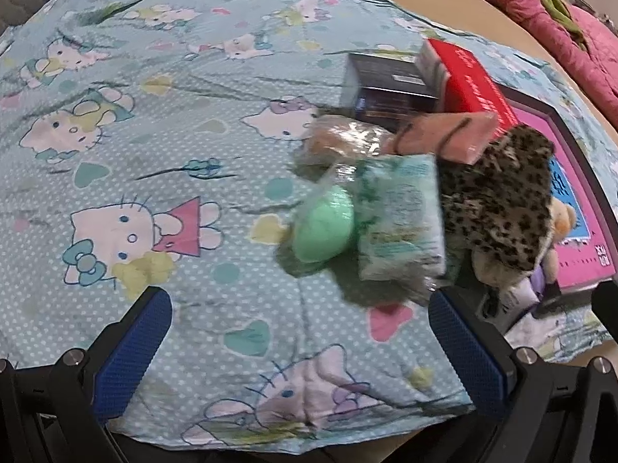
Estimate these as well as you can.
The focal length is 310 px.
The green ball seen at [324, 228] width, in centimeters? Something like 5 centimeters.
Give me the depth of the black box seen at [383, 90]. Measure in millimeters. 249 millimeters, roughly.
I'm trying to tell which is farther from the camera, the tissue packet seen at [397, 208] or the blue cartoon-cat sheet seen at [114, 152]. the blue cartoon-cat sheet
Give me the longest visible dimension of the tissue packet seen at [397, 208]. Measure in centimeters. Best guess, 8 centimeters.
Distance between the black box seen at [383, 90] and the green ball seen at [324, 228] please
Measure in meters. Somewhere around 0.13 meters.
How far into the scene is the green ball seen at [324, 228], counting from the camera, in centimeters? It's about 20 centimeters away.
